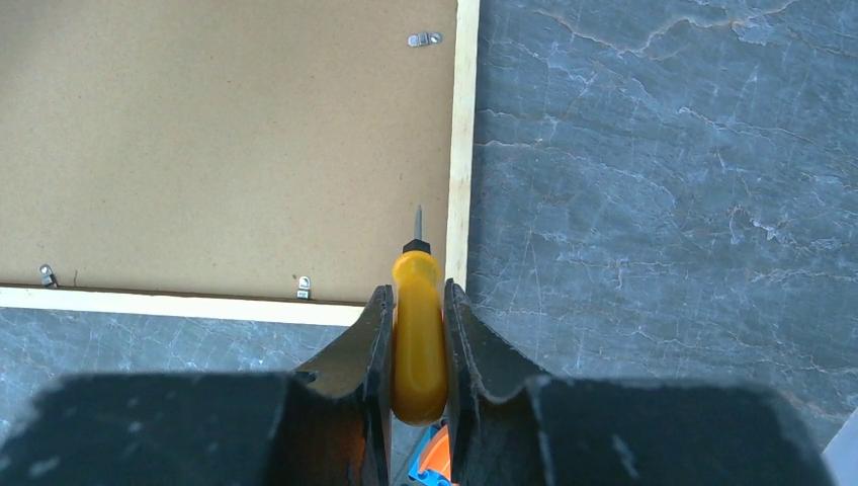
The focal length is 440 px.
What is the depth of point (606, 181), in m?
0.312
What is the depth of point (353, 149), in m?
0.311
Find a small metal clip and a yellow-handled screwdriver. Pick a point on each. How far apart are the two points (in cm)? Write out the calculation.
Small metal clip: pixel (421, 39), depth: about 30.2 cm
Yellow-handled screwdriver: pixel (418, 272), depth: about 14.4 cm
Gap across the image: about 15.1 cm
Depth gap = 30.2 - 14.4 = 15.8 cm
Straight-line distance = sqrt(gap across the image^2 + depth gap^2) = sqrt(15.1^2 + 15.8^2) = 21.9 cm
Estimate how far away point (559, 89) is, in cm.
30.8
